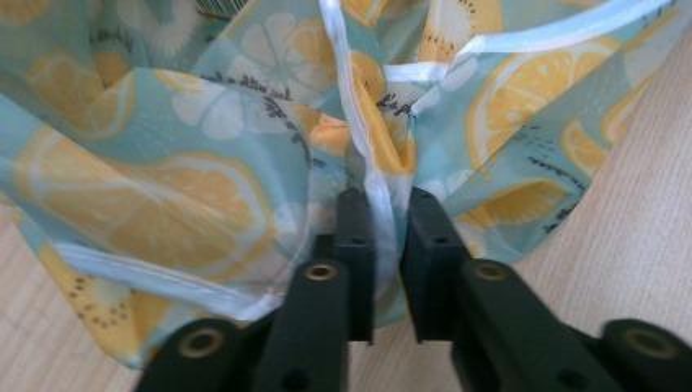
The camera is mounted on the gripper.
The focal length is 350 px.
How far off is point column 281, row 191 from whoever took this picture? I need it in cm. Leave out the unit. 10.0
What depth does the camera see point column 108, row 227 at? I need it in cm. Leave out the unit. 9.3
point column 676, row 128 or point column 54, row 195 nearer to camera point column 54, row 195
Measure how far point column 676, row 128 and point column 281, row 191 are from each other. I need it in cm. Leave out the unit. 14.1
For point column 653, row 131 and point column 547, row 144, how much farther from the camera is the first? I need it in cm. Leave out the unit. 2.9
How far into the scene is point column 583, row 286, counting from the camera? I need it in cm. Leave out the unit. 11.7
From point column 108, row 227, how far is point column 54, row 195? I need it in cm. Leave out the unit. 1.4
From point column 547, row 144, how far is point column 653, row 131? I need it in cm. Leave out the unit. 6.3
